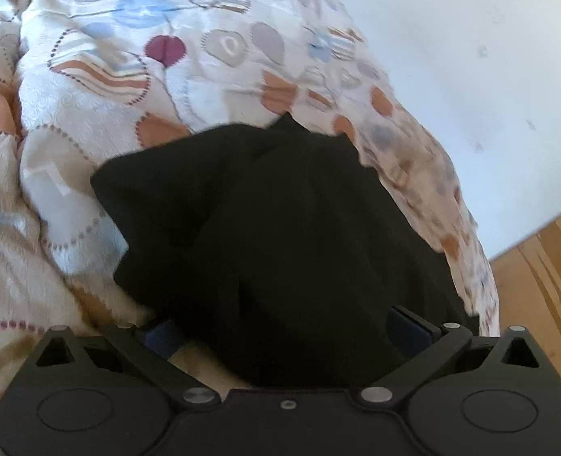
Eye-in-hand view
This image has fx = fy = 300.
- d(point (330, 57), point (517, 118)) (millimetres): 1281
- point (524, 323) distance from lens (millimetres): 957
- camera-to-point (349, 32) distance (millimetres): 504
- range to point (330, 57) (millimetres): 445
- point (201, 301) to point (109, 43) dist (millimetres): 219
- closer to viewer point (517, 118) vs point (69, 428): point (69, 428)
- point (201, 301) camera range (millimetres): 125
